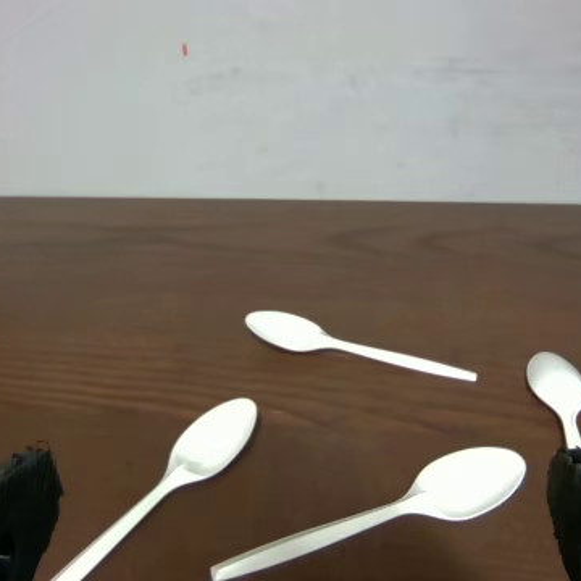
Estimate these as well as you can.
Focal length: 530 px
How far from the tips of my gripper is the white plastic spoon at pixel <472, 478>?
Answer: Roughly 21.2 centimetres.
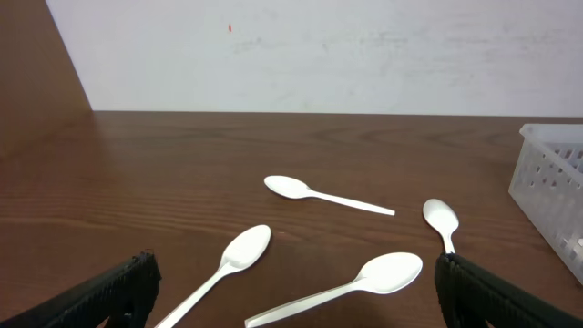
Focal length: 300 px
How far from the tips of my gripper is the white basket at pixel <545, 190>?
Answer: Roughly 33.4 centimetres.
